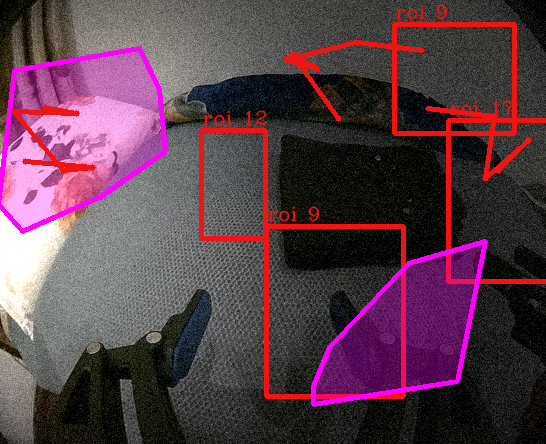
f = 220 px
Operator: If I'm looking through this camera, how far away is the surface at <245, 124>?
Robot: approx. 48.5 cm
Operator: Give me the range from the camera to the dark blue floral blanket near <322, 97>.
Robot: approx. 43.3 cm
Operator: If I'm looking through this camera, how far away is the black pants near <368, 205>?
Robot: approx. 25.5 cm
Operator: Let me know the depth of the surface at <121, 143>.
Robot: approx. 40.5 cm
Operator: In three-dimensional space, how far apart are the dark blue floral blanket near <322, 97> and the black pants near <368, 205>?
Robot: approx. 31.5 cm
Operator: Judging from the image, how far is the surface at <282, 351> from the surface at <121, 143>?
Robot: approx. 52.6 cm
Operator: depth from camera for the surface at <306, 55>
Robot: approx. 44.1 cm
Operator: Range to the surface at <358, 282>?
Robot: approx. 21.8 cm
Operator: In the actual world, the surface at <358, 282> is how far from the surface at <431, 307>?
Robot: approx. 9.7 cm
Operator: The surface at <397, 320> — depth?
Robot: approx. 18.4 cm
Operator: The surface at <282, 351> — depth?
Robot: approx. 17.3 cm
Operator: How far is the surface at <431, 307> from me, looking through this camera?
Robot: approx. 18.9 cm
